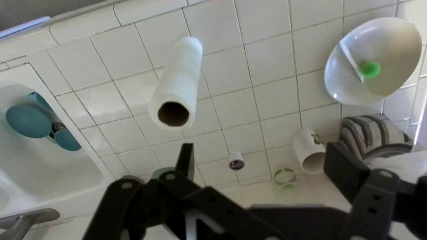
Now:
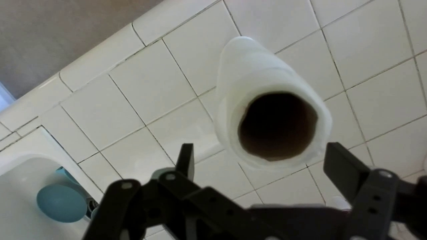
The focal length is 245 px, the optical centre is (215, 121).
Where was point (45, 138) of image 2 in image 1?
[30, 72]
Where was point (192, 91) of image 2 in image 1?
[151, 64]
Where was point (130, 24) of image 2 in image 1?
[111, 6]
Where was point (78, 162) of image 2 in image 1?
[55, 95]
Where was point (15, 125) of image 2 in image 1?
[5, 58]
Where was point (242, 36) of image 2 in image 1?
[190, 37]
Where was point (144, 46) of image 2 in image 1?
[120, 25]
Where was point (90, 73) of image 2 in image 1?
[75, 34]
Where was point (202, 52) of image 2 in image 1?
[162, 39]
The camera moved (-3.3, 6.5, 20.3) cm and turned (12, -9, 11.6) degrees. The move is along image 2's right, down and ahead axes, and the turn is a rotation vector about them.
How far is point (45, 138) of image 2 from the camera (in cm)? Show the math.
In image 1: (30, 72)
Lens distortion: small
With the camera's turn undone = (30, 72) rotated by (-12, 9, -11.6) degrees = (84, 156)
Parallax in x = 84 - 45 = 39 px
Pixels from centre = 84 - 215 = -131 px
Depth = (focal length * move right - pixels from centre * move ahead) / parallax = (245 * (-3.3) - (-131) * 20.3) / 39 = (-808.5 - (-2659.3)) / 39 = 1850.8 / 39 = 47.5 cm
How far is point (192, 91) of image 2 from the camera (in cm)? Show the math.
In image 1: (151, 64)
Lens distortion: small
With the camera's turn undone = (151, 64) rotated by (-12, 9, -11.6) degrees = (187, 126)
Parallax in y = 126 - 91 = 35 px
Pixels from centre = 126 - 121 = 5 px
Depth = (focal length * move down - pixels from centre * move ahead) / parallax = (245 * 6.5 - 5 * 20.3) / 35 = (1592.5 - 101.5) / 35 = 1491 / 35 = 42.6 cm
